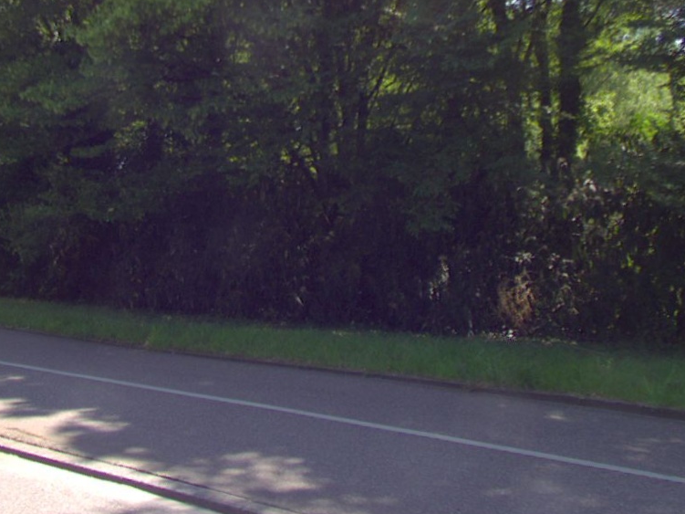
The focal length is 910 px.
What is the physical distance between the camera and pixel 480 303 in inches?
640

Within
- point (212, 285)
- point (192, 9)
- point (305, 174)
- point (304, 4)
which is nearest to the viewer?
point (192, 9)

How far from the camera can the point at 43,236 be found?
2093cm

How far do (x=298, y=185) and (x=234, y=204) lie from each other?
5.88 ft

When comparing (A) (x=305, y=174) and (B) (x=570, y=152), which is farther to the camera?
(A) (x=305, y=174)

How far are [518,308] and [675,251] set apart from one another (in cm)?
262

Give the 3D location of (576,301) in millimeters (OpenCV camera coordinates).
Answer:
(3766, 695, 15977)

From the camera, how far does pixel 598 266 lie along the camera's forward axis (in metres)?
16.3

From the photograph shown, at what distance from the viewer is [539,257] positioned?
1656cm

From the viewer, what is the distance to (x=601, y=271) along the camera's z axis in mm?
15712

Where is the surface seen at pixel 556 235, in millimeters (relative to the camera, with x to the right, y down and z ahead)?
(3792, -404, 17405)

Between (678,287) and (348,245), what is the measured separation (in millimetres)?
5911

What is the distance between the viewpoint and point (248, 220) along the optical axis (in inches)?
774

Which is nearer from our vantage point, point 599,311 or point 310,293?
point 599,311

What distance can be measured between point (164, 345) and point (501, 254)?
7.17m

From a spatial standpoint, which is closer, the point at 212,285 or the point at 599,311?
the point at 599,311

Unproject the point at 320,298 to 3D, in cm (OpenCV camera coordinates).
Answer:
(-44, 74, 1703)

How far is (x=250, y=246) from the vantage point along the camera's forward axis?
18546 millimetres

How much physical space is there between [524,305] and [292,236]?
5.51 meters

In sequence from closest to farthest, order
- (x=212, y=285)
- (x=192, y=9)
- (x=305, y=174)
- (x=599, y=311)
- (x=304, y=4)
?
(x=192, y=9) → (x=304, y=4) → (x=599, y=311) → (x=212, y=285) → (x=305, y=174)

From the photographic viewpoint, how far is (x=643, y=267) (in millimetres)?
16647

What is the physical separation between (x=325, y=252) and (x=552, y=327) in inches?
185

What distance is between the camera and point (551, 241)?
17.4 m
